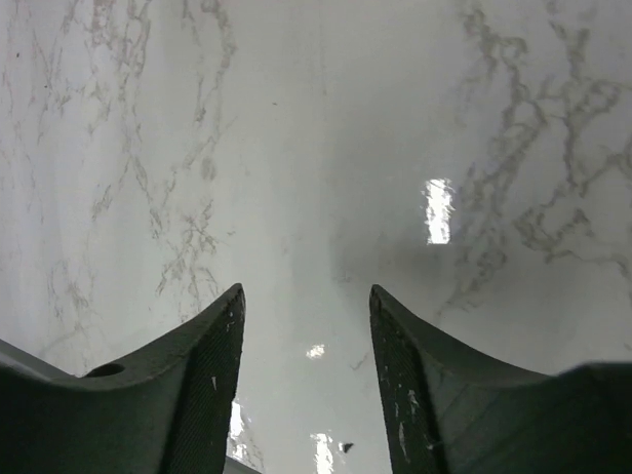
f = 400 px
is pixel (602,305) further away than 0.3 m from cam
nope
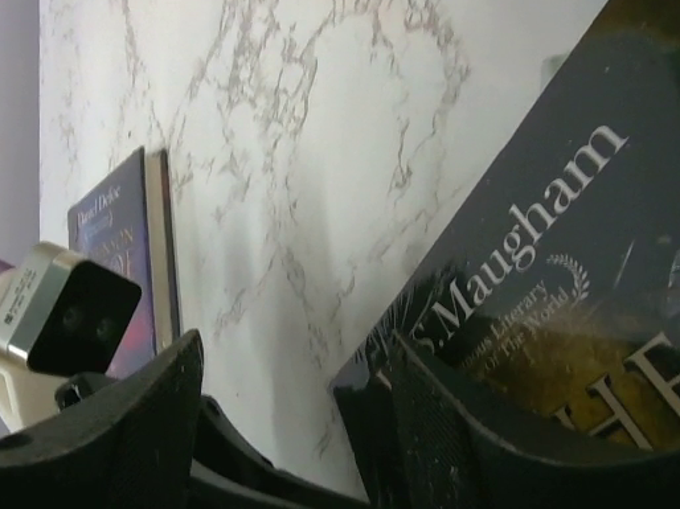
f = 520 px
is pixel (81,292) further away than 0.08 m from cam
yep
